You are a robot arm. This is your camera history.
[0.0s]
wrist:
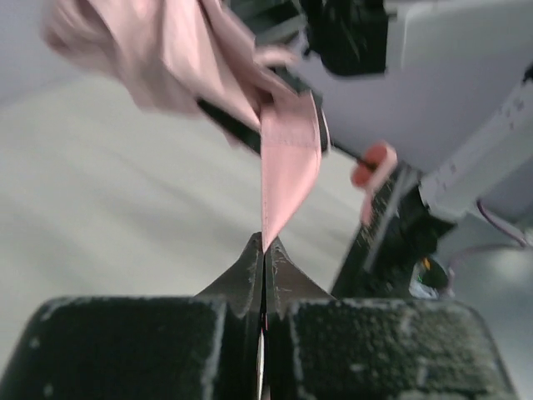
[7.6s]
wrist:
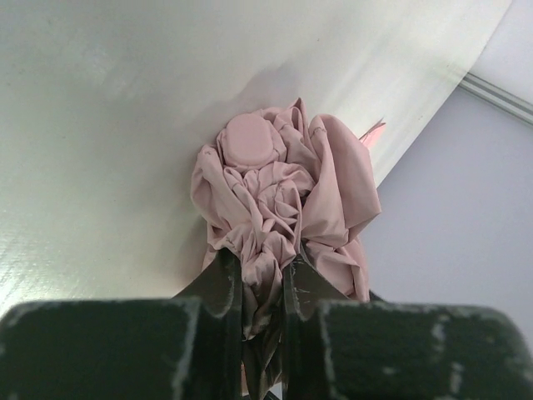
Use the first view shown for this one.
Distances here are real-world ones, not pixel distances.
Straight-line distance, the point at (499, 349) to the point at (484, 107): 46 centimetres.
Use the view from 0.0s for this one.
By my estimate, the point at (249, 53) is 15 centimetres from the camera.
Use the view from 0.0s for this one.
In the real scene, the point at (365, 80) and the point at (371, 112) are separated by 8 centimetres, point to point.
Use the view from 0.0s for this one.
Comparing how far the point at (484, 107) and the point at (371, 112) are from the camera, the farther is the point at (371, 112).
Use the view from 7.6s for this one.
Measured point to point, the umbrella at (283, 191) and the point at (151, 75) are 5 centimetres apart.
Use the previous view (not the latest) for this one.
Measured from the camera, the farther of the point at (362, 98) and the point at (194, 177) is the point at (362, 98).
